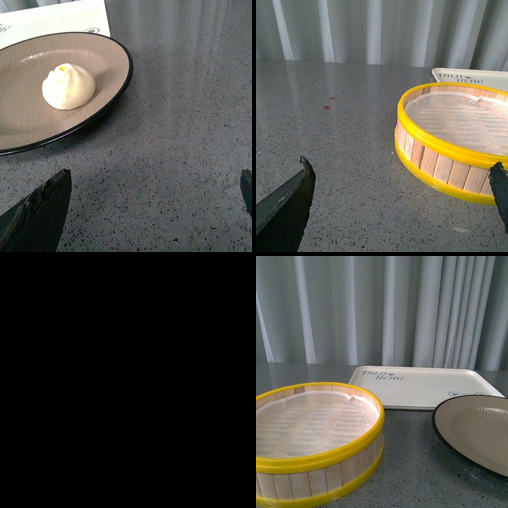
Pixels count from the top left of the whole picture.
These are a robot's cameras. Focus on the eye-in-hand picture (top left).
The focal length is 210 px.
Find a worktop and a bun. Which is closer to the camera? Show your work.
Worktop: at (201, 105), depth ~ 24.9 cm
Bun: at (69, 87), depth ~ 21.3 cm
Depths: 21.3 < 24.9
Closer to the camera: bun
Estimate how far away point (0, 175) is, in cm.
21.2
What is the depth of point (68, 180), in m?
0.10
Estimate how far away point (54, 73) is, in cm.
21.9
